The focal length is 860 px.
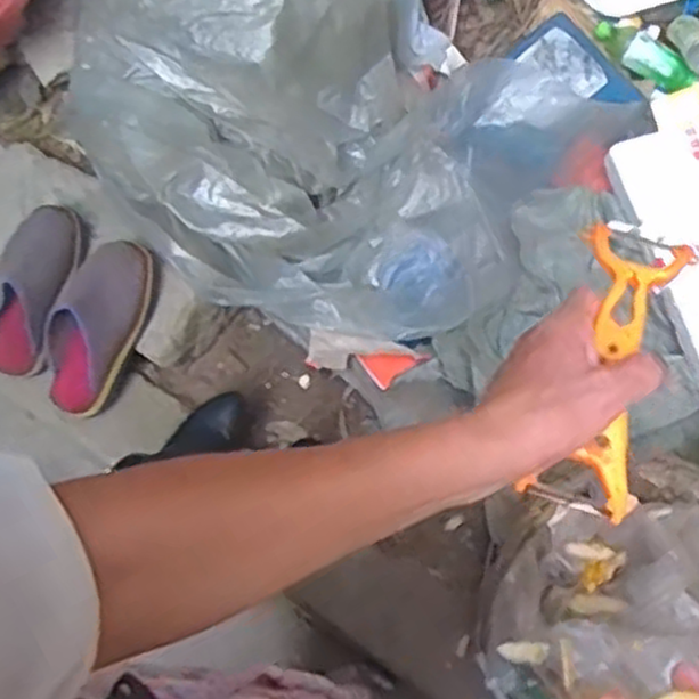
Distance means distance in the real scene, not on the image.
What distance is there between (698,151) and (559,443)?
0.959 meters

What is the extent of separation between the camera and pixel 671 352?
47.12 inches

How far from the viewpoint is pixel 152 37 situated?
1218mm

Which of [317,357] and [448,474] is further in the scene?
[317,357]

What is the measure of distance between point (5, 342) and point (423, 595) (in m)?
0.659

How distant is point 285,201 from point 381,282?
0.609ft

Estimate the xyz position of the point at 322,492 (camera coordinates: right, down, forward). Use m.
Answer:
(-0.011, 0.064, 0.405)

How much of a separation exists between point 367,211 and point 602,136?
37.4cm

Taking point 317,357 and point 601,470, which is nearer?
point 601,470

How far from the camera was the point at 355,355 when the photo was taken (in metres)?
1.270

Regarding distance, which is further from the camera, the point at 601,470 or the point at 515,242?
the point at 515,242

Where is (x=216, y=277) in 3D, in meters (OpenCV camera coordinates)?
(-0.180, -0.101, 1.212)

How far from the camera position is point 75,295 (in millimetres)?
1187

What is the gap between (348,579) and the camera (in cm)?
109.9

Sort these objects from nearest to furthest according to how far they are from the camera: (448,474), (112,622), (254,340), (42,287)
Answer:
(112,622) < (448,474) < (42,287) < (254,340)

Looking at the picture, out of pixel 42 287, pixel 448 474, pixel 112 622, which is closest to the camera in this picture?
pixel 112 622

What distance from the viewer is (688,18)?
4.379 ft

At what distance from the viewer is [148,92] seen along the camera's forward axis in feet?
4.221

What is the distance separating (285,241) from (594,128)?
1.595ft

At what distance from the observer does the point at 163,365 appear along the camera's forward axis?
124.0 cm

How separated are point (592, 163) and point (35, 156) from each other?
82.6 cm

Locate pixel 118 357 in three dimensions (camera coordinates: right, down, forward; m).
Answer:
(-0.318, 0.008, 1.257)

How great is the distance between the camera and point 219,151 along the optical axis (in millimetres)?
1249
